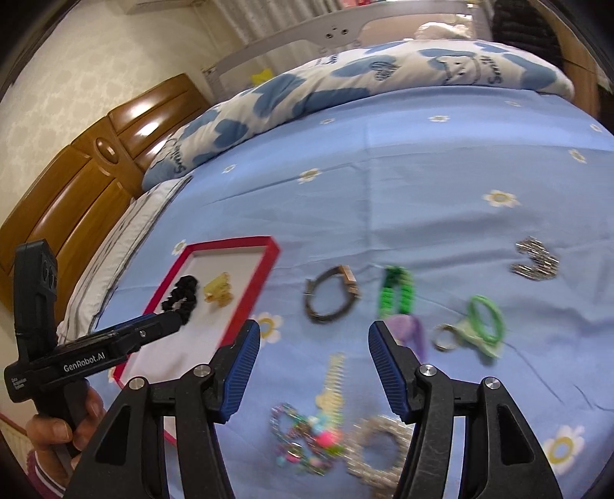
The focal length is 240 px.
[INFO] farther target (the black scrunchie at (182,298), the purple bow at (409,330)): the black scrunchie
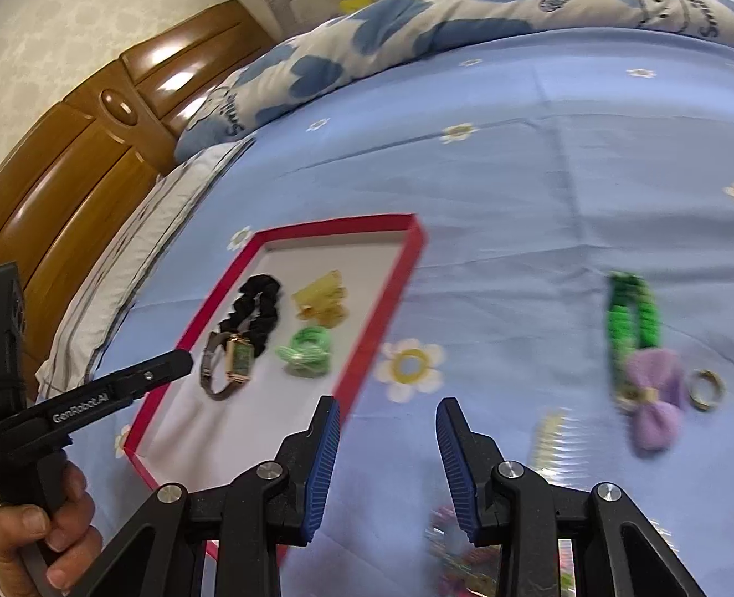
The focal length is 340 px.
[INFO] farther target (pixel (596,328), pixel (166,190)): pixel (166,190)
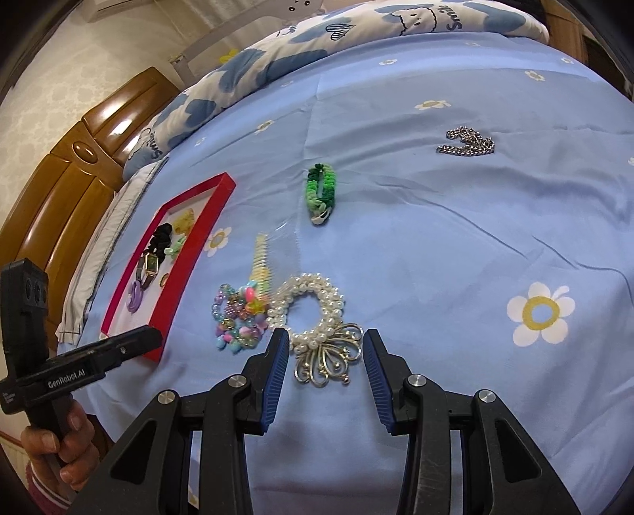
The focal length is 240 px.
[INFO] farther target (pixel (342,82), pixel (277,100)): pixel (277,100)
